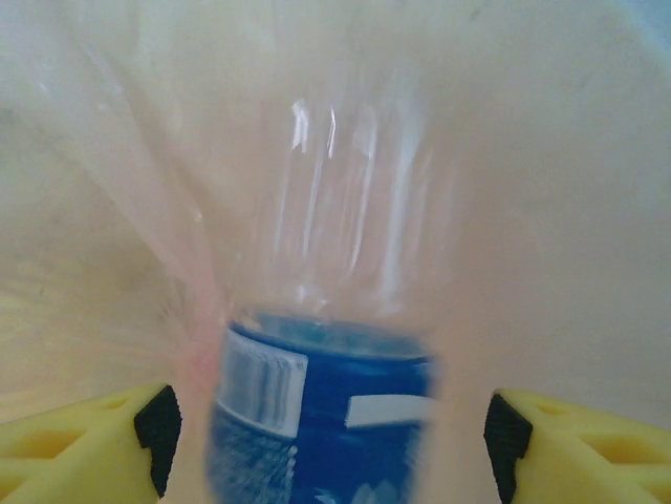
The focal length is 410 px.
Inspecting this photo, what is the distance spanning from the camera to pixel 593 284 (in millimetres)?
394

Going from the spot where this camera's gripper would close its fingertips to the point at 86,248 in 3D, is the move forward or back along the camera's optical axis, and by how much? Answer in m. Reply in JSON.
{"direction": "forward", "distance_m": 0.123}

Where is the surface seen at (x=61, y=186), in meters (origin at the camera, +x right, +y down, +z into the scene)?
(-0.134, -0.034, 0.204)

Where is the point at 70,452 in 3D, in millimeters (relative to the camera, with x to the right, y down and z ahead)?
(-40, 31, 64)

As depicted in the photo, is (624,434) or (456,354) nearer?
(624,434)

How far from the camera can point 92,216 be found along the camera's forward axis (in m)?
0.21

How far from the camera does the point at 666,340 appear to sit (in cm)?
38.9

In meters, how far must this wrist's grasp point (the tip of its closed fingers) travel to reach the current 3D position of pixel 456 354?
0.30

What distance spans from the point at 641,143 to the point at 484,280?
0.806 feet

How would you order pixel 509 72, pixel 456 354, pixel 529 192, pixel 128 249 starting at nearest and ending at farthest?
pixel 128 249 → pixel 456 354 → pixel 529 192 → pixel 509 72

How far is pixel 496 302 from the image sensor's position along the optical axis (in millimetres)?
379

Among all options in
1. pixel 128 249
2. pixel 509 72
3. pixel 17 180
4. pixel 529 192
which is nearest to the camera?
pixel 17 180

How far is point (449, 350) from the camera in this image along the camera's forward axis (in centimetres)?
36.4

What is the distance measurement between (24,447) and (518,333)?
0.38m

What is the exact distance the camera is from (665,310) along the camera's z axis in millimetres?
396

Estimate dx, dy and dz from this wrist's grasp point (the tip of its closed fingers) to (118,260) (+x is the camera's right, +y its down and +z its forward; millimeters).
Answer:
(-119, -31, 138)

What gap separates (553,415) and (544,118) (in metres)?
0.44

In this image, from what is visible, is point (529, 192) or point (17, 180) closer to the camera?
point (17, 180)

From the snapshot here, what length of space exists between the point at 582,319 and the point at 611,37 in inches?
13.11

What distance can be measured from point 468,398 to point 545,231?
0.589ft

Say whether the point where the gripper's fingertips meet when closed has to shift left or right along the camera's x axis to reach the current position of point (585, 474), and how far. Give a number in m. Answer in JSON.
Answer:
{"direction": "right", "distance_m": 0.037}

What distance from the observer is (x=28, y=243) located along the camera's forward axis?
0.659 feet

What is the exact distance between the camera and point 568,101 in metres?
0.44

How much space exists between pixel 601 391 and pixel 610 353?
37mm

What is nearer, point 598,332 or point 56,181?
point 56,181

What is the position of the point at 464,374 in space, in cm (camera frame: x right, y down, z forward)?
(11.9, 10.4, 36.0)

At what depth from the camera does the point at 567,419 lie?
0.08 m
